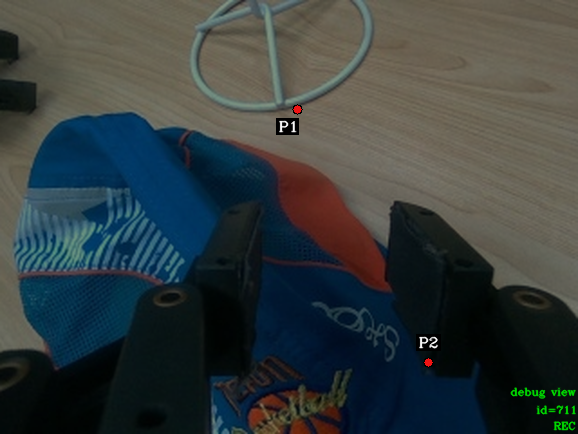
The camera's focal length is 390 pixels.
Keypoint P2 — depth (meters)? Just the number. 0.078
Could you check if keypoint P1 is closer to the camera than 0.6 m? Yes.
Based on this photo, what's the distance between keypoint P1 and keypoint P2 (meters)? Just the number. 0.212
